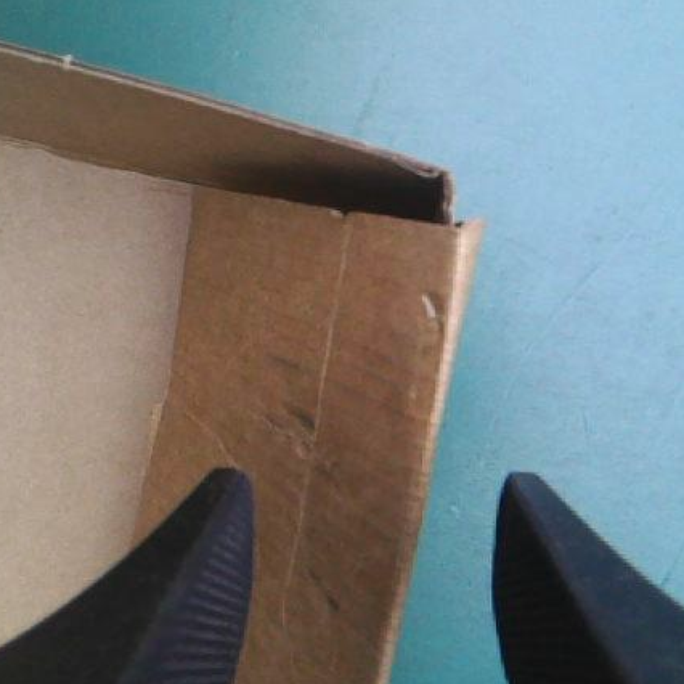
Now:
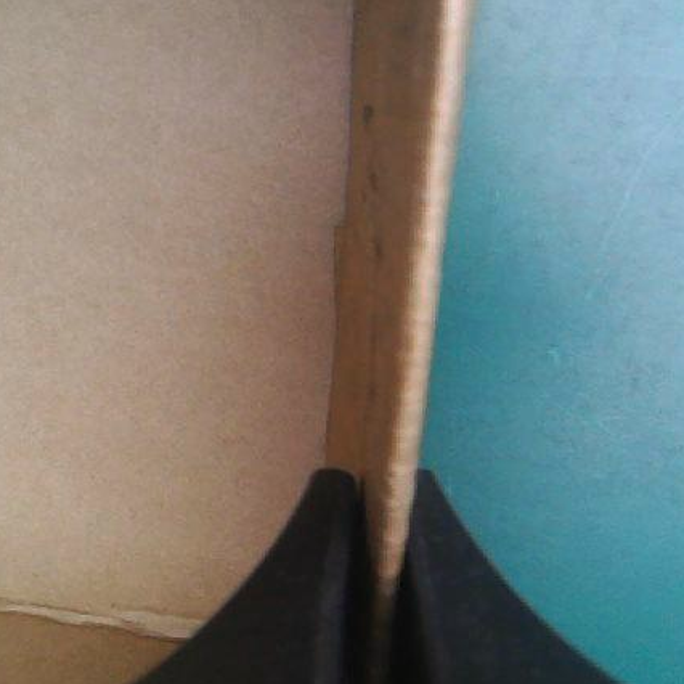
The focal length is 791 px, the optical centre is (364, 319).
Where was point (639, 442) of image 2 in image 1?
hidden
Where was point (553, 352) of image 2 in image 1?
[454, 508]
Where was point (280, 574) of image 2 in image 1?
on the gripper
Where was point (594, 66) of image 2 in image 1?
[482, 300]
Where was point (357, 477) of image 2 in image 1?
on the gripper
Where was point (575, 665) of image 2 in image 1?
on the gripper
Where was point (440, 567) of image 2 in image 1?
on the gripper
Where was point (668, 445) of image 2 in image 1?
hidden
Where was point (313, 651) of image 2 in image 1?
on the gripper
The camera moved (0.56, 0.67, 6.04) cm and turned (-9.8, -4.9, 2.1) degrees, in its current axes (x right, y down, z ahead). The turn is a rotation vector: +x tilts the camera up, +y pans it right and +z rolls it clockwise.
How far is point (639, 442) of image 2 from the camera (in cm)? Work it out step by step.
Match in image 1: hidden, so can't triangulate
Estimated depth ≈ 19.3 cm
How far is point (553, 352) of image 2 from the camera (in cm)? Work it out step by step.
Match in image 1: (454, 508)
Lens distortion: small
Without the rotation = (454, 508) rotated by (9.8, 4.9, -2.1) degrees = (525, 366)
Shift in x = 525 - 553 = -28 px
Pixels from centre = 525 - 364 = 161 px
Depth = (focal length · move right - pixels from centre · move ahead) / shift = (791 · 0.56 - 161 · 6.04) / (-28) = (442.96 - 972.44) / (-28) = -529.48 / (-28) = 18.9 cm
